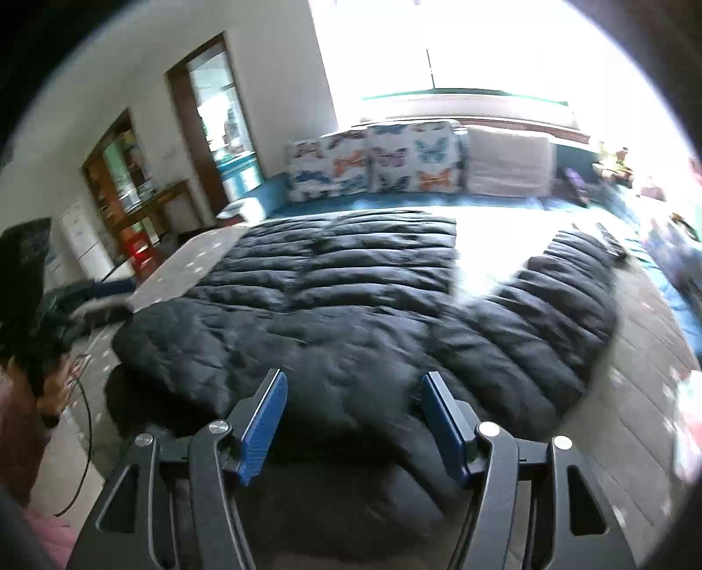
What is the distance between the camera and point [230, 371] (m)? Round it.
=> I'd estimate 0.22 m.
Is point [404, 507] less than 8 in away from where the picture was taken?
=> yes
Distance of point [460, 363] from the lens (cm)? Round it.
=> The depth is 18 cm.
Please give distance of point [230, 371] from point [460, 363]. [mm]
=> 193 mm
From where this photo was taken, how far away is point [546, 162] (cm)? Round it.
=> It's 113 cm away.
